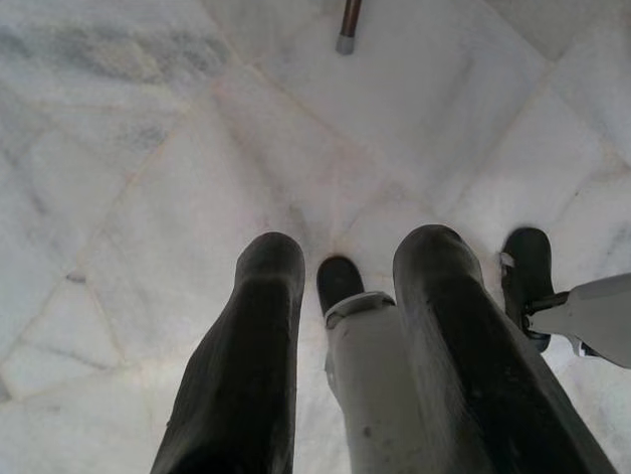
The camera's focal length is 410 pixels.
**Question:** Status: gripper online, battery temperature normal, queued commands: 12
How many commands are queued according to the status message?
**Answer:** There are 12 queued commands.

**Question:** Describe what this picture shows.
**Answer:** Two dark gripper fingers point over a pale marble-like floor, with light grey parts ending in black feet nearby and the tip of a brown stick at the top.

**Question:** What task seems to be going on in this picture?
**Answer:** No clear task is visible, though the gripper may be reaching toward something on the floor.

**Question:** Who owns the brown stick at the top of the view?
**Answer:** Can't tell from the photo.

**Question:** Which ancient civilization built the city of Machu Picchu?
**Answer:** The Inca

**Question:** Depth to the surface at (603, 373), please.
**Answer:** 62.1 cm or so.

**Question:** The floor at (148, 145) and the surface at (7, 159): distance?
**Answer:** That's roughly 21.3 cm.

